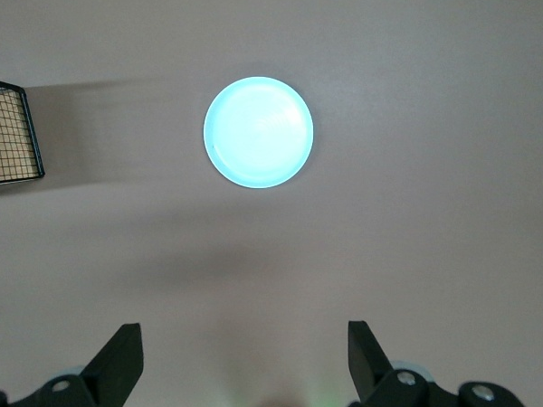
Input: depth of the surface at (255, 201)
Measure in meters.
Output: The surface at (255, 201) appears at a camera distance of 0.628 meters.
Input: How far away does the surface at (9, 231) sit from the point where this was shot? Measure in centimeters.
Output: Measured from the camera, the surface at (9, 231) is 64.4 centimeters away.
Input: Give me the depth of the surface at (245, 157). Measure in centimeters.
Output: The z-distance from the camera to the surface at (245, 157) is 61.4 centimeters.
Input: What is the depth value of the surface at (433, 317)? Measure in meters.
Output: The distance between the lens and the surface at (433, 317) is 0.660 meters.
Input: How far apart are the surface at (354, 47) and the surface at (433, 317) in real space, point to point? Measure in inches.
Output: Measured in 3D, the distance from the surface at (354, 47) to the surface at (433, 317) is 20.1 inches.
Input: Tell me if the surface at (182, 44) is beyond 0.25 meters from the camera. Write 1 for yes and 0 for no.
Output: 1
